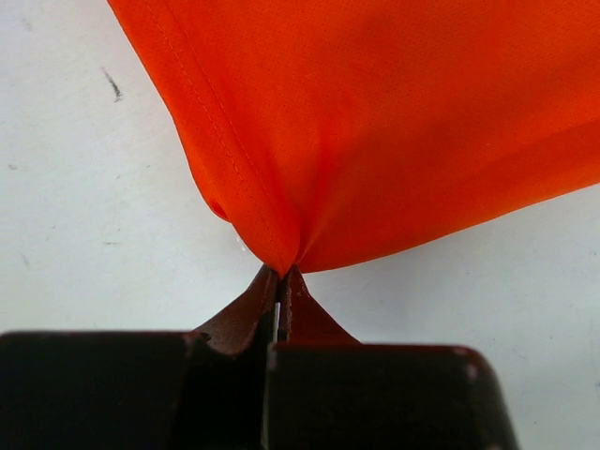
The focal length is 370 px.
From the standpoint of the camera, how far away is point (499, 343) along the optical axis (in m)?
0.187

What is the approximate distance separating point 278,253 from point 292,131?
0.052 metres

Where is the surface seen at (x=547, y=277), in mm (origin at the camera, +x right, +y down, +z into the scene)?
(116, 23, 170)

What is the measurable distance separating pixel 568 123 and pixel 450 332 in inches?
4.28

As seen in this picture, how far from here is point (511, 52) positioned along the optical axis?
135mm

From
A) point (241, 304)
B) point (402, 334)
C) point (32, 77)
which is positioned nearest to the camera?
point (241, 304)

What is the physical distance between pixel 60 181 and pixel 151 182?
47 millimetres

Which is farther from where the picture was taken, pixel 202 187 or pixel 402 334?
pixel 402 334

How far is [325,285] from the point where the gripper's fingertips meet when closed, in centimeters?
4.1

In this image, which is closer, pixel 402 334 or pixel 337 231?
pixel 337 231

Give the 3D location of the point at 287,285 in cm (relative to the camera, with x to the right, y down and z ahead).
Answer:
(-0.4, 1.8, 11.4)

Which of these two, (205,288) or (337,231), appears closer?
(337,231)

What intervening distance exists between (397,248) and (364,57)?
0.083 m

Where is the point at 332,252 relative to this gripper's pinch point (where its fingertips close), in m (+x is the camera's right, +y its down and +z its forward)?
(0.021, -0.006, 0.019)

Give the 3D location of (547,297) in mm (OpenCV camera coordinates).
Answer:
(120, 34, 174)

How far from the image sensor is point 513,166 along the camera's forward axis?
0.491 feet

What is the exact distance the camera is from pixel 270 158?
6.31 inches

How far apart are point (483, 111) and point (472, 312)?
0.097m

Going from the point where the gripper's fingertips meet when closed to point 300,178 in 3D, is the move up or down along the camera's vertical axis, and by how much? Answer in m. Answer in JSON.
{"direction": "up", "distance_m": 0.039}

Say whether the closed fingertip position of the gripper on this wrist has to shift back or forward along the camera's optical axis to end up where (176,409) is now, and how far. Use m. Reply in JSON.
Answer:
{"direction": "back", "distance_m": 0.116}

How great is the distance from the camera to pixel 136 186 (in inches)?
6.79

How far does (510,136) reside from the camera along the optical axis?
0.147 metres

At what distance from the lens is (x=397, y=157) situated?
6.06 inches

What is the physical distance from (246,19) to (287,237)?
88mm

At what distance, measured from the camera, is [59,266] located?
7.71 inches

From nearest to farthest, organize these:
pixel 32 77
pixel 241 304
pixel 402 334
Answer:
1. pixel 241 304
2. pixel 32 77
3. pixel 402 334

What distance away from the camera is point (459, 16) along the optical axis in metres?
0.131
